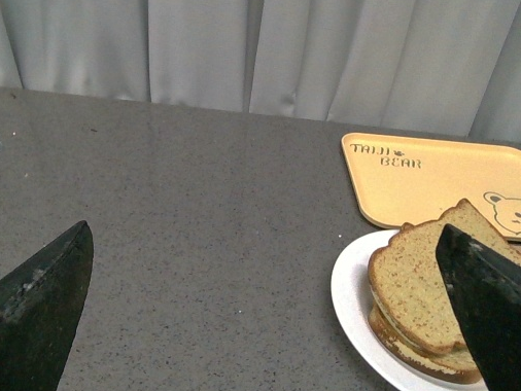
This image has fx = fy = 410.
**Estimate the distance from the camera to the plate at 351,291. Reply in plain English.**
The camera is separated from the plate at 351,291 by 15.7in.

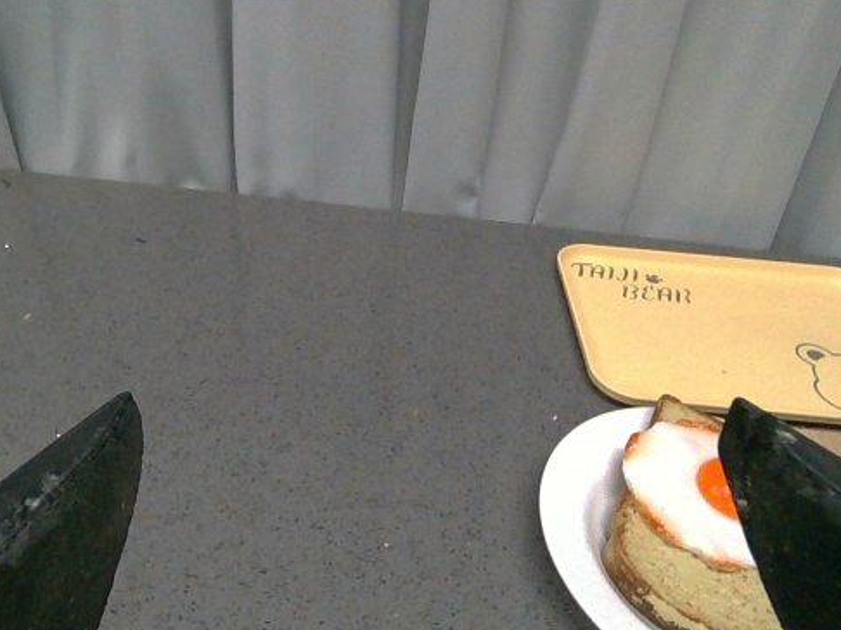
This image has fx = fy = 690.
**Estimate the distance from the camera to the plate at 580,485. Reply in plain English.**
The camera is separated from the plate at 580,485 by 16.4in.

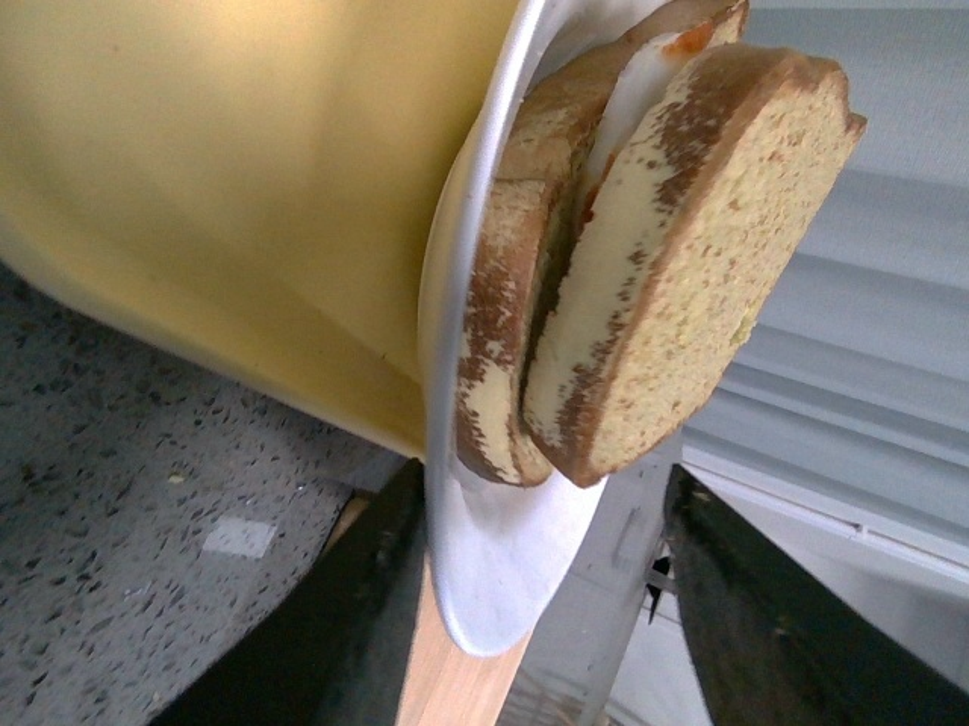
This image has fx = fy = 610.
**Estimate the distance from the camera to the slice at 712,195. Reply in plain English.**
The camera is separated from the slice at 712,195 by 3.9in.

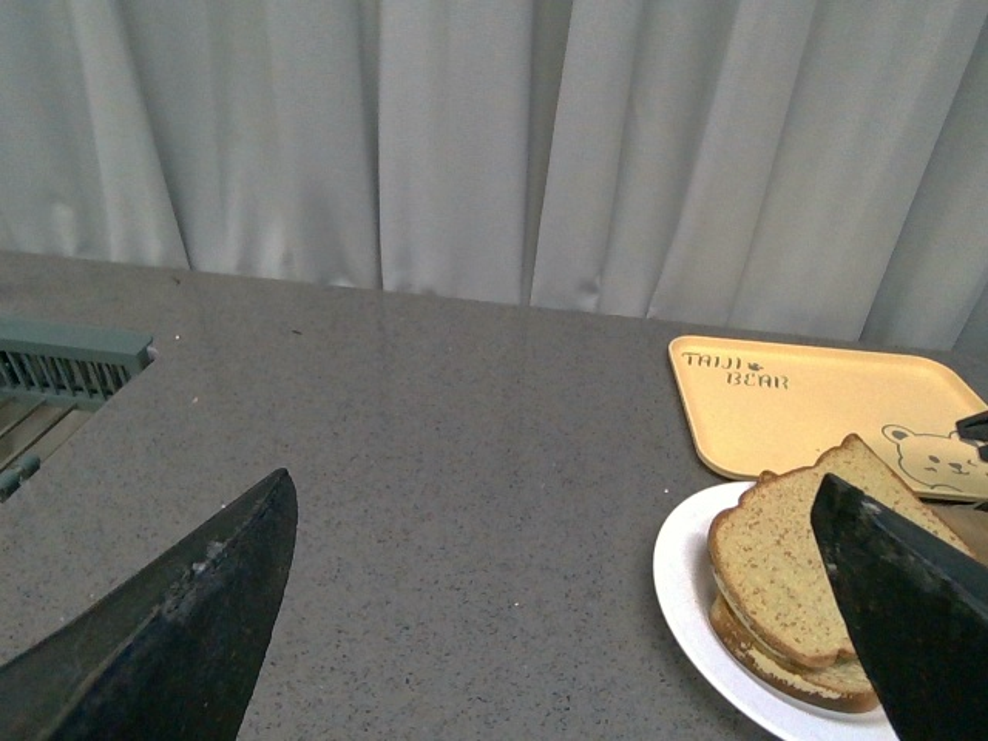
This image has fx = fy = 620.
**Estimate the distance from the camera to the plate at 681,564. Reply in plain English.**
The camera is separated from the plate at 681,564 by 16.0in.

